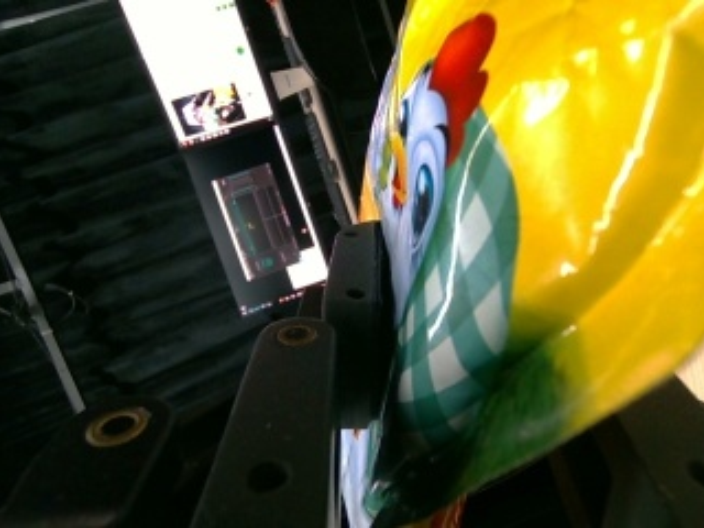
Operator: Estimate how far from the lens the bag at (608, 166) is. Answer in a sentence.
Robot: It's 0.05 m away.
Operator: Given 1 m, is the surface at (29, 386) nearer the camera than that? (yes/no)
Robot: No
Operator: How far is the surface at (383, 500) away from the bag at (608, 166)? Tell me briefly.
Robot: Roughly 0.07 m.
Operator: Estimate depth: the surface at (166, 364). Tell me briefly.
Robot: 2.64 m or so.
Operator: What distance is there between the surface at (29, 386) and the surface at (135, 337)? Answer in a sentence.
Robot: The distance is about 0.57 m.
